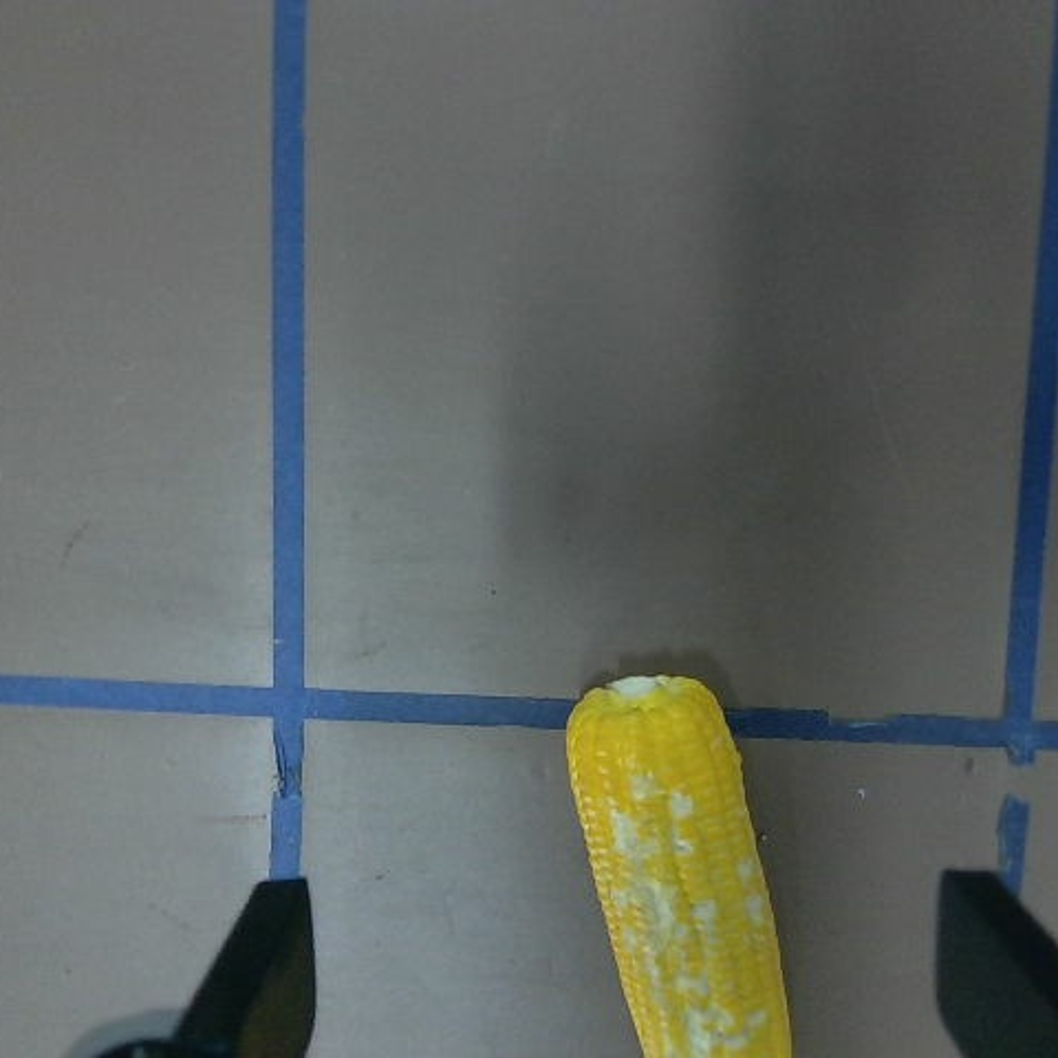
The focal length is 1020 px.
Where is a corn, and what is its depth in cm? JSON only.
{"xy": [655, 761], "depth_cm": 28.9}
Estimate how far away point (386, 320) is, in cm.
32.3
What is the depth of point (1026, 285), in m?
0.323
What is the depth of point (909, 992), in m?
0.346
